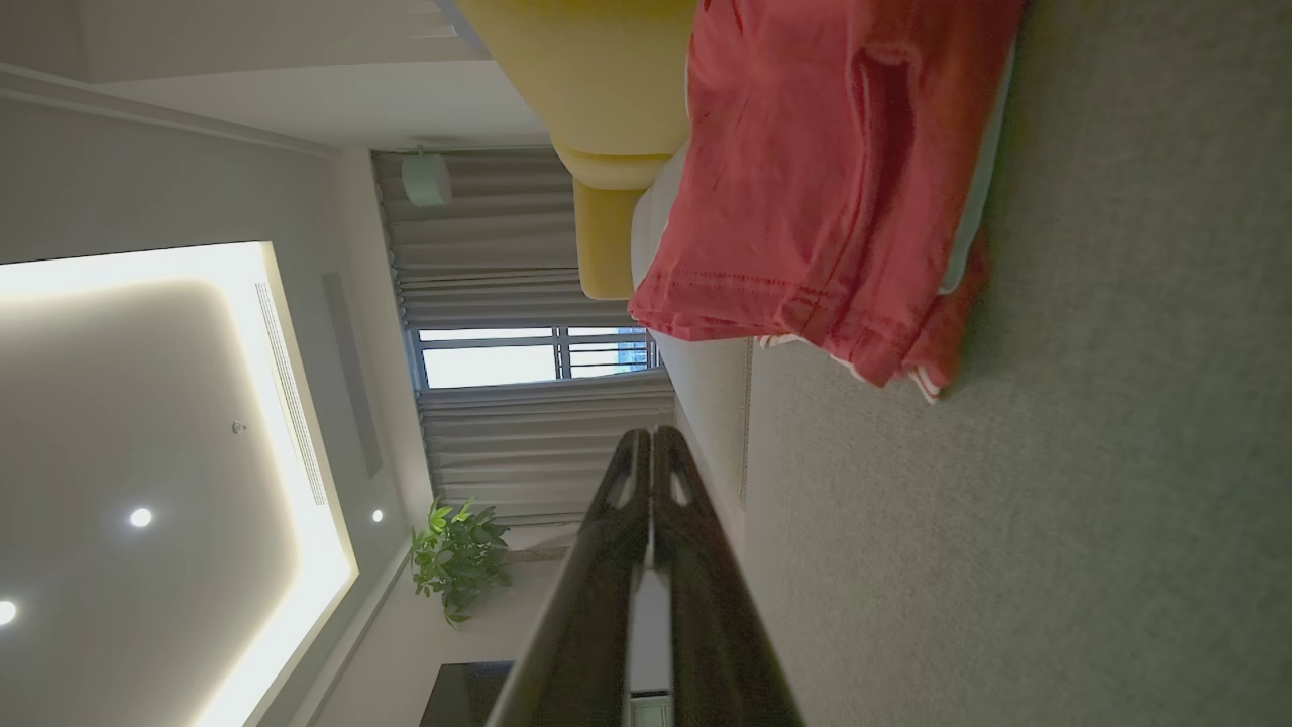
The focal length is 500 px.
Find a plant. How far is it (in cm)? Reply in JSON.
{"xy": [459, 546], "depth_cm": 335.5}
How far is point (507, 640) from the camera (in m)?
3.127
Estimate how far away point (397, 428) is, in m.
3.860
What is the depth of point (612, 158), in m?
1.530
